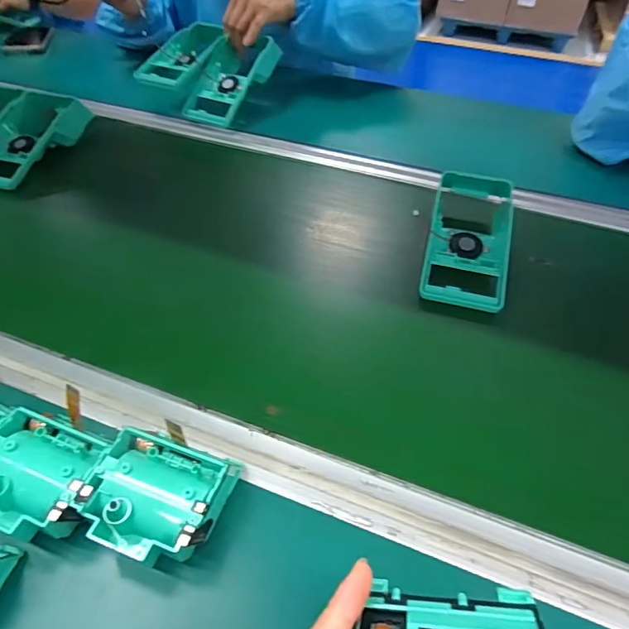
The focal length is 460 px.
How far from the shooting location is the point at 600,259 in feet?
2.425

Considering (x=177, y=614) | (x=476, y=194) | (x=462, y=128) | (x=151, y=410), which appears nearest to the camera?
(x=177, y=614)

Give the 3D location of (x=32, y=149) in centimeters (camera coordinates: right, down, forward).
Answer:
(-36.2, -21.2, 59.0)

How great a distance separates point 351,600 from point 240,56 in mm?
777

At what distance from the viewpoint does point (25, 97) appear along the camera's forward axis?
2.082ft

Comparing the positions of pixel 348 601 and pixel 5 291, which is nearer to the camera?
pixel 348 601

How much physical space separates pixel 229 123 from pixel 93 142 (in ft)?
0.687

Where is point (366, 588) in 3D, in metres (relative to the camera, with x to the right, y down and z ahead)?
(0.021, 0.110, 0.184)

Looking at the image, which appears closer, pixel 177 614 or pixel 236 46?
pixel 177 614

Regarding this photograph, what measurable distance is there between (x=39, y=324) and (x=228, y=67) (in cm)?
52.9

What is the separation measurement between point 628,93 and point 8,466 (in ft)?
2.618

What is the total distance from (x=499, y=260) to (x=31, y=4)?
46.69 inches

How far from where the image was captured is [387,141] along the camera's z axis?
84.9cm

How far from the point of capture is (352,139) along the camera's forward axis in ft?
2.760

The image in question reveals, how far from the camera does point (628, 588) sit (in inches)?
10.92

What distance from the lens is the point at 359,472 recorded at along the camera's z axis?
326mm

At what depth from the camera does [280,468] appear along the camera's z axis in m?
0.321

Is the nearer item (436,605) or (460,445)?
(436,605)

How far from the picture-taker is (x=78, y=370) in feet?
1.264

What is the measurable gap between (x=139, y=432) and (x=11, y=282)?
58.4 centimetres

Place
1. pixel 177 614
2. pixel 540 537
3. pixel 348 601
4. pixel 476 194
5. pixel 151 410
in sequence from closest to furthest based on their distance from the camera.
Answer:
pixel 348 601 < pixel 177 614 < pixel 540 537 < pixel 151 410 < pixel 476 194

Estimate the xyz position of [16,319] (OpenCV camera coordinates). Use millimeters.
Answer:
(-486, 7, 749)

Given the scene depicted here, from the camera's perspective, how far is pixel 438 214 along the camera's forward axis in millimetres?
499
